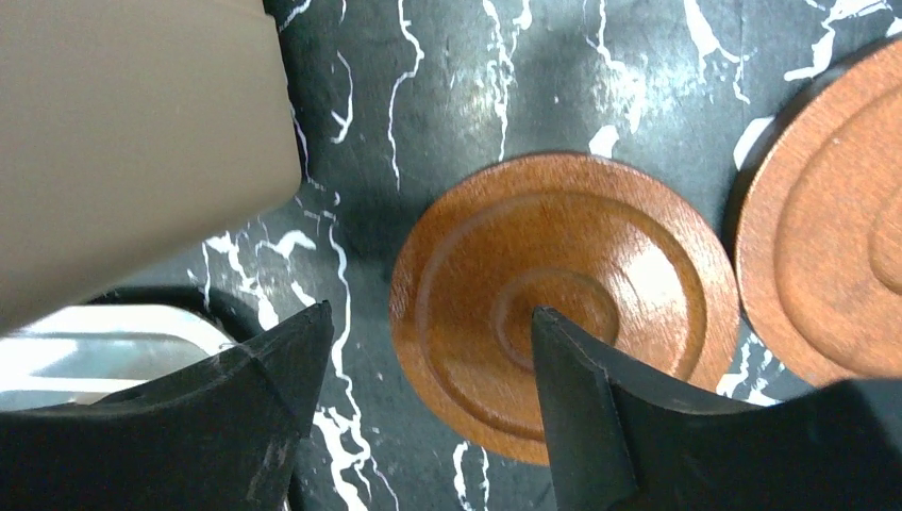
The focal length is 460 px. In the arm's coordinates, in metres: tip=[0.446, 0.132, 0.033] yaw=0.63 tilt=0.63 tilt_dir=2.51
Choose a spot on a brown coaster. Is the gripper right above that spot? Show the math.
Brown coaster: at (558, 231)
Going straight down, the gripper lands at: (433, 306)
Gap right in the image ≈ 0.039 m
Gap up in the image ≈ 0.027 m
Image right, in the arm's axes = (cos(yaw), sin(yaw)) = (cos(0.63), sin(0.63)) = (0.808, 0.589)
Image up, in the arm's axes = (-sin(yaw), cos(yaw)) = (-0.589, 0.808)
Move = gap right · image right + gap up · image up = 0.039 · (0.808, 0.589) + 0.027 · (-0.589, 0.808) = (0.016, 0.045) m
Goal = tip + move = (0.446, 0.132) + (0.016, 0.045) = (0.462, 0.177) m
Length of the move = √(0.016² + 0.045²) = 0.048 m
Lined up (within 0.02 m)? 0.048 ≥ 0.02, so no
